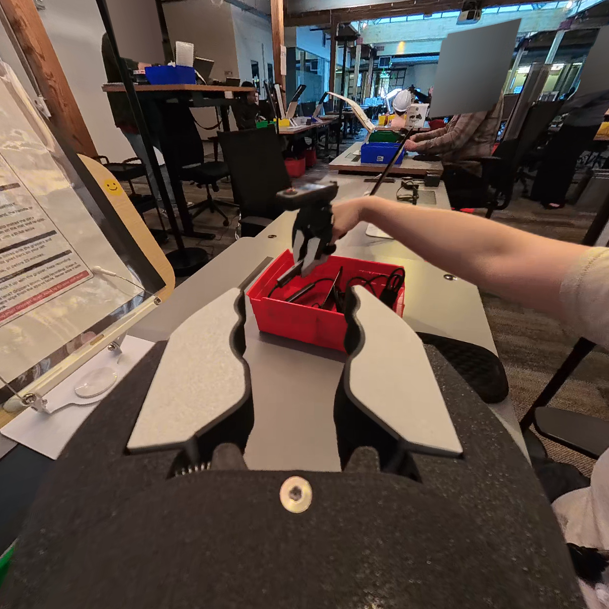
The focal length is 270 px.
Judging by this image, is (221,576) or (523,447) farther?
(523,447)

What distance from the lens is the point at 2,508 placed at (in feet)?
1.042

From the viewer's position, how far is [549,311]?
373mm

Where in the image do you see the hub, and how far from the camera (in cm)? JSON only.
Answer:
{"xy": [287, 274], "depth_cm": 53.1}

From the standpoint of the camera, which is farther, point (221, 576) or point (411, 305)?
point (411, 305)

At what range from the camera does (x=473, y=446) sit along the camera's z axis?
0.062 m

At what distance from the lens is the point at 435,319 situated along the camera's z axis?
0.612 meters

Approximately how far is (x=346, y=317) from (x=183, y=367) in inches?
3.07

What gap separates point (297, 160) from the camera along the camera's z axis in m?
4.470

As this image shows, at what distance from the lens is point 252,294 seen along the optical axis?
52.4 cm

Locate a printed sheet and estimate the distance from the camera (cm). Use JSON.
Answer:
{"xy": [32, 230], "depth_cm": 31.1}

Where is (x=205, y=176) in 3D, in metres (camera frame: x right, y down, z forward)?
(-0.979, -1.261, 2.621)

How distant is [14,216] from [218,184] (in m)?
4.572

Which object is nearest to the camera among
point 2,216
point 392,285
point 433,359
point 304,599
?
point 304,599

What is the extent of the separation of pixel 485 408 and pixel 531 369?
1780 mm

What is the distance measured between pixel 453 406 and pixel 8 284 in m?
0.430

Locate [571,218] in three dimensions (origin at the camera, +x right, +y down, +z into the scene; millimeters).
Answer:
(2965, -964, 3042)

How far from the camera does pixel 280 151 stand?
1.648 meters

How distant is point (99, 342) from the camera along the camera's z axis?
344mm

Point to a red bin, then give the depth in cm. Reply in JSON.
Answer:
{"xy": [301, 321], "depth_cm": 50.6}
